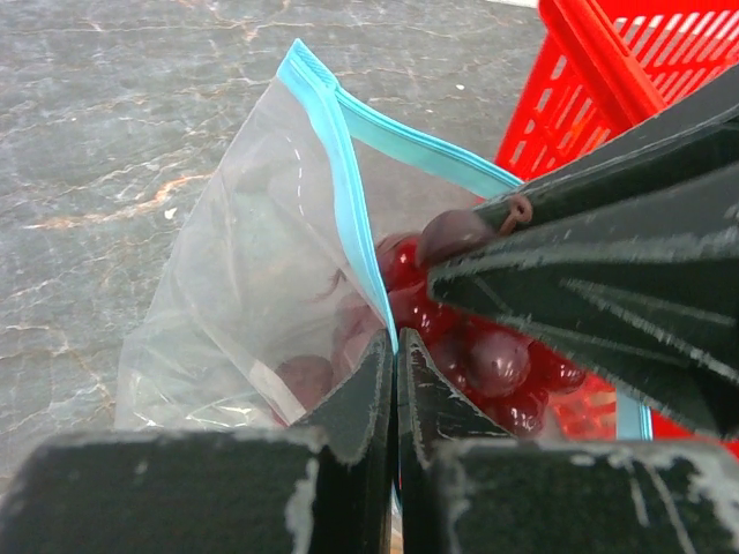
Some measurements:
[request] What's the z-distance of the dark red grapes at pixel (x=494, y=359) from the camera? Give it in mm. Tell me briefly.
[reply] About 137 mm.
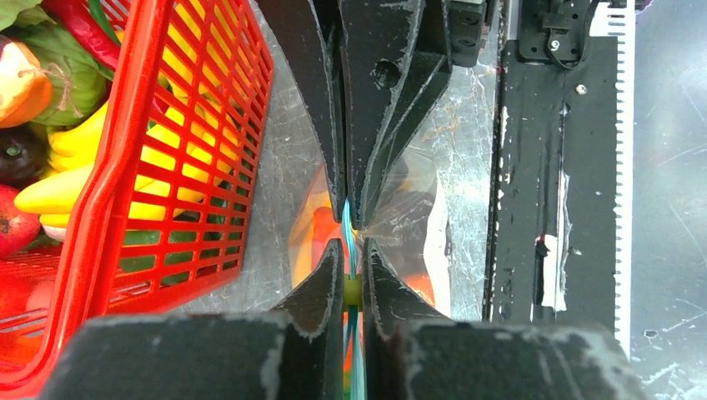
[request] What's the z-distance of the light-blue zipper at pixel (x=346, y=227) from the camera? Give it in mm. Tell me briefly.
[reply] About 148 mm.
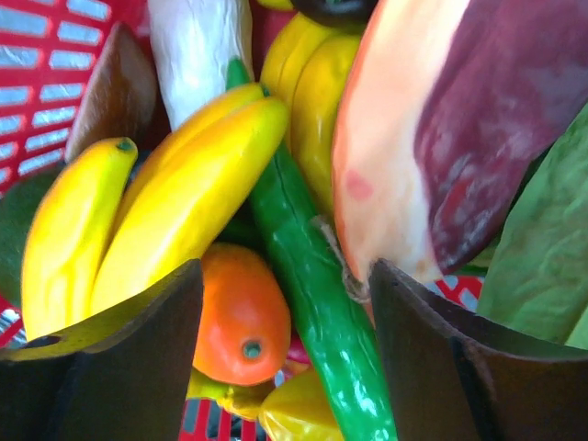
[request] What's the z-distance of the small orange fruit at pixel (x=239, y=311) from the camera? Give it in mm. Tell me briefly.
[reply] About 166 mm.
